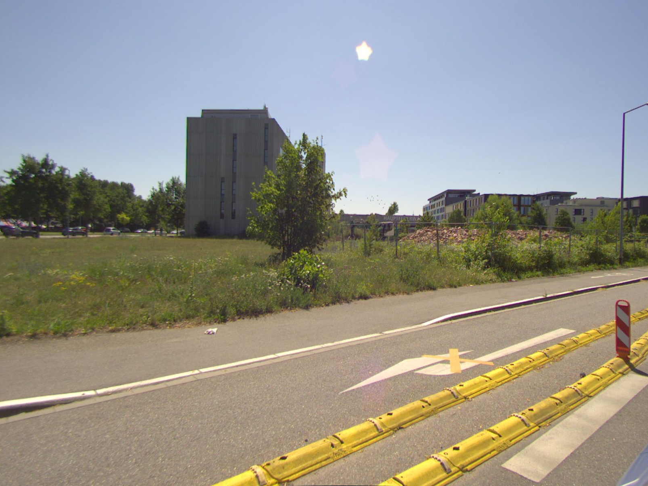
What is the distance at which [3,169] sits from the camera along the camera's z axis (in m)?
52.1

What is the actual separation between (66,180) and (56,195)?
290 centimetres

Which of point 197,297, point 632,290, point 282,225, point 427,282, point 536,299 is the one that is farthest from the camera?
point 282,225

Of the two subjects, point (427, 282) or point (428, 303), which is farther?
point (427, 282)

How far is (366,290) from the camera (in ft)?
31.5

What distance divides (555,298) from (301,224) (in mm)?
9195

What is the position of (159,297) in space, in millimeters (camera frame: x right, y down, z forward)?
(-3290, 1038, 8261)

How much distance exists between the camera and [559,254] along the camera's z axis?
17608 mm

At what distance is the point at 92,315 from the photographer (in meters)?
6.50

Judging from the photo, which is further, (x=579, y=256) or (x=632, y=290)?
(x=579, y=256)

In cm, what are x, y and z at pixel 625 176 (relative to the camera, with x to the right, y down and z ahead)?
(1653, -353, 2122)

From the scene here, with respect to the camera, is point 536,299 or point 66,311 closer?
point 66,311

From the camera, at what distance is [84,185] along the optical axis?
62.3 m

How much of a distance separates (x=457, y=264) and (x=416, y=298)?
20.6ft

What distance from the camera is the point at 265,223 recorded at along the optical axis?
16104 mm

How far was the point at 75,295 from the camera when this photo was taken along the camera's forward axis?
296 inches

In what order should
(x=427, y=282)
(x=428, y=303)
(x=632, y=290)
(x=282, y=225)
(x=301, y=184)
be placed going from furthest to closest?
(x=301, y=184) → (x=282, y=225) → (x=632, y=290) → (x=427, y=282) → (x=428, y=303)

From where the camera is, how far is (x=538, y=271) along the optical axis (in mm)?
15128

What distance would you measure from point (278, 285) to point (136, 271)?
13.0 ft

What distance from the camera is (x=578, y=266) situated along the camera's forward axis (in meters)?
17.4

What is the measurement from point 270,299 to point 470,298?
478 cm

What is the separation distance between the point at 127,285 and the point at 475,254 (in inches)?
453

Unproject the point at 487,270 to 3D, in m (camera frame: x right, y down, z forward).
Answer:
(5.51, 0.89, 13.26)
